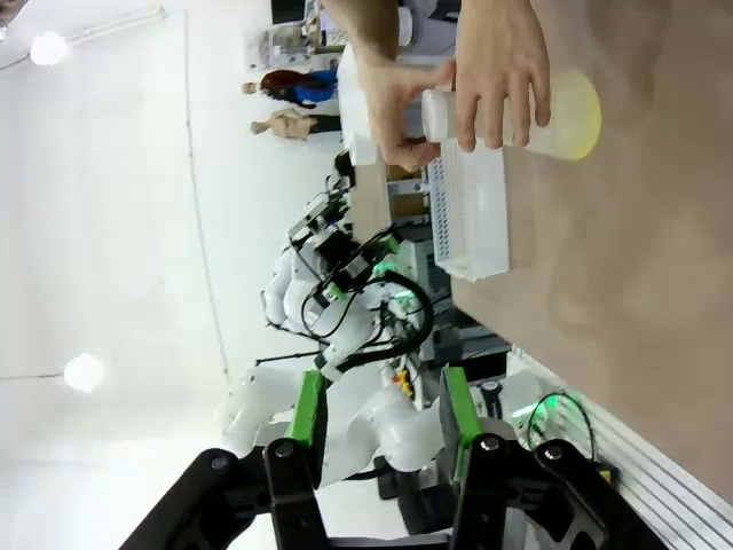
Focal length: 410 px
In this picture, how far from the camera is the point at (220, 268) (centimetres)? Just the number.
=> 463.3
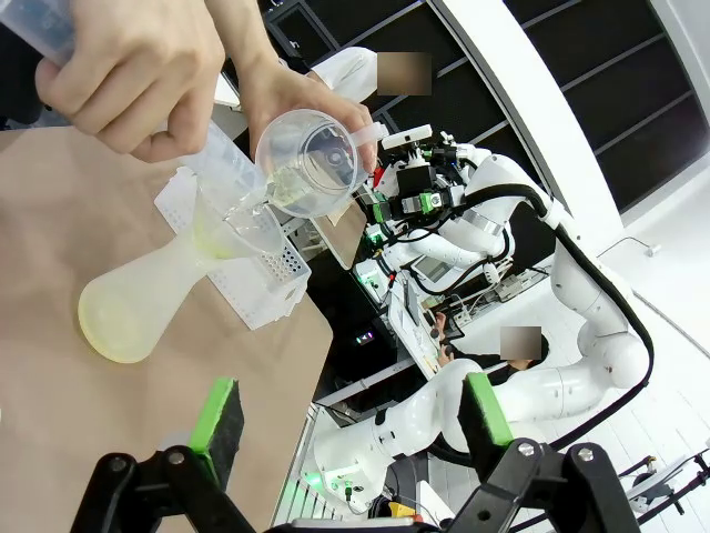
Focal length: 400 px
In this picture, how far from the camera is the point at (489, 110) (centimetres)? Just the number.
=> 401.7
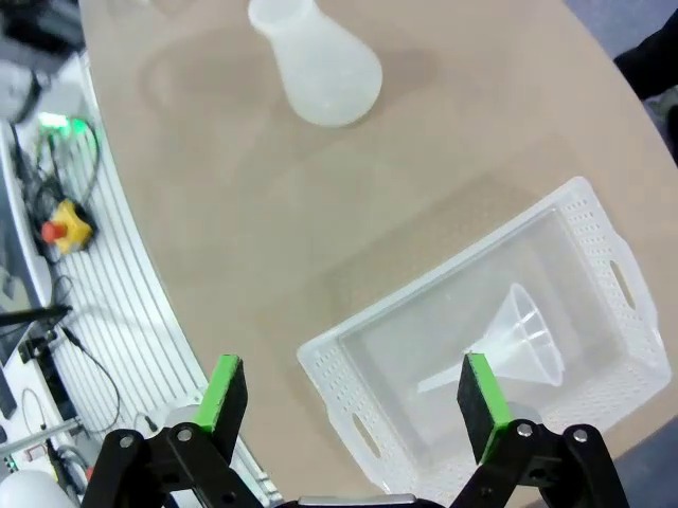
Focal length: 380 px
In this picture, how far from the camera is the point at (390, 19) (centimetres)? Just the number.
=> 37.0
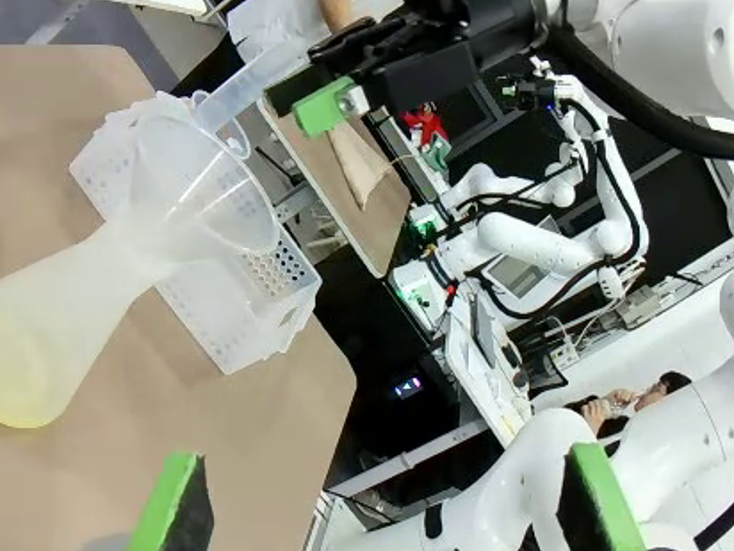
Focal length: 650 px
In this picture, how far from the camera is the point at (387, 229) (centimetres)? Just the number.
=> 208.8
